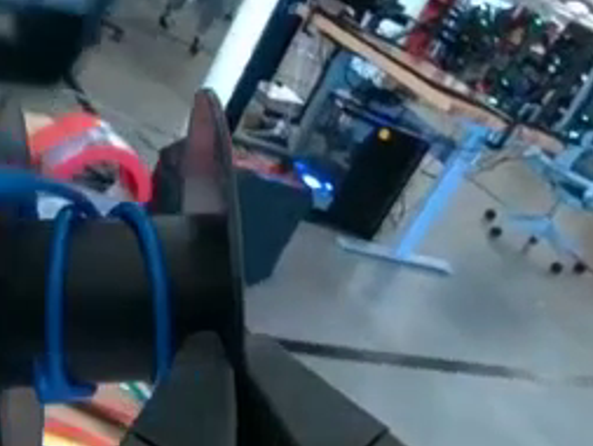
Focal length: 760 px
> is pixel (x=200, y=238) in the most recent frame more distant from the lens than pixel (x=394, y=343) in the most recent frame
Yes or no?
no
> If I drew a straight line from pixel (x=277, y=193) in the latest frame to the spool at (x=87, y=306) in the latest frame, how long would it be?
around 2.37 m
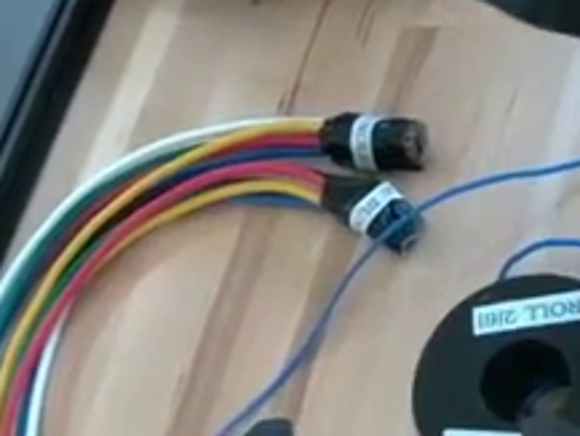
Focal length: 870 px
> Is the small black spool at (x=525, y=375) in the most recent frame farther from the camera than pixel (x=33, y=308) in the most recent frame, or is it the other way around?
pixel (x=33, y=308) in the most recent frame
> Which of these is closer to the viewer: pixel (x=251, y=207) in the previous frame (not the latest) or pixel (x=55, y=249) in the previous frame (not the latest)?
pixel (x=55, y=249) in the previous frame (not the latest)
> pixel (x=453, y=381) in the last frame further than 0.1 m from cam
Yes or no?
yes
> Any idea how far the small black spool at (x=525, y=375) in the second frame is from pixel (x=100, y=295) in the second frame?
around 0.21 m
